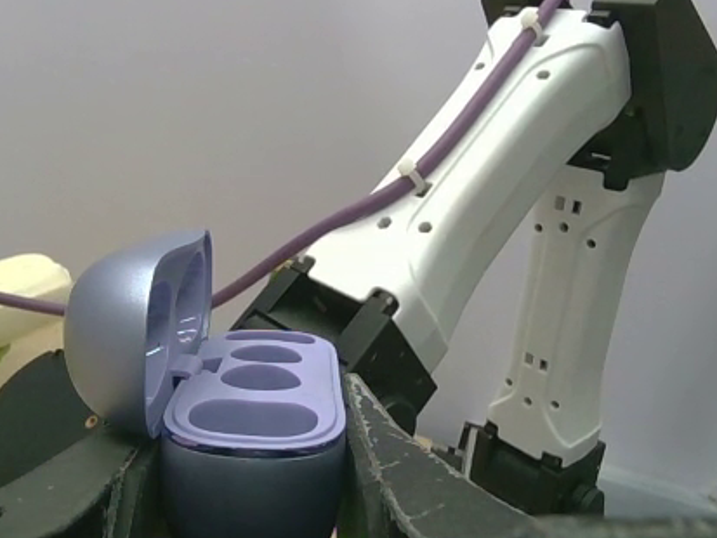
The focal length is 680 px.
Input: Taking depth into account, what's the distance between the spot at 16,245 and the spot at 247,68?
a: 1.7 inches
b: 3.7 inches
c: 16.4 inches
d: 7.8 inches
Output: c
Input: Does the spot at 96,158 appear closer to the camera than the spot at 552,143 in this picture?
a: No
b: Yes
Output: a
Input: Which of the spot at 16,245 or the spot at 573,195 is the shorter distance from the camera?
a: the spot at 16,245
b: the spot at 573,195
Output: b
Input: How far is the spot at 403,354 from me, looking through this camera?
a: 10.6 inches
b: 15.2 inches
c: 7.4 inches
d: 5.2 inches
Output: a
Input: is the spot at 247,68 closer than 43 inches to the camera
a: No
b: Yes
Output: b
